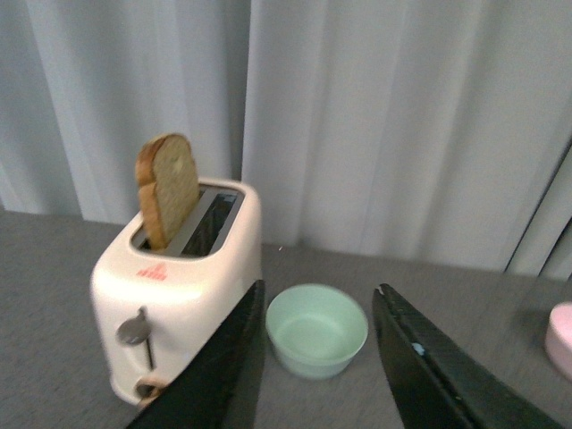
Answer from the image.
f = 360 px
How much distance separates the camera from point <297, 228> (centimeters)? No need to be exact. about 62 cm
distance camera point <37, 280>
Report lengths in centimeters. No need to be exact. about 51 cm
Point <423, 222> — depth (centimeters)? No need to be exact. about 58 cm
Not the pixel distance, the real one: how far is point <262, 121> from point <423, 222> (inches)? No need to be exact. about 12 in
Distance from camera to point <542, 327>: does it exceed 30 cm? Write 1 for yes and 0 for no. 1
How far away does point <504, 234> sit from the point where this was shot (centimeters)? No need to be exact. about 57 cm
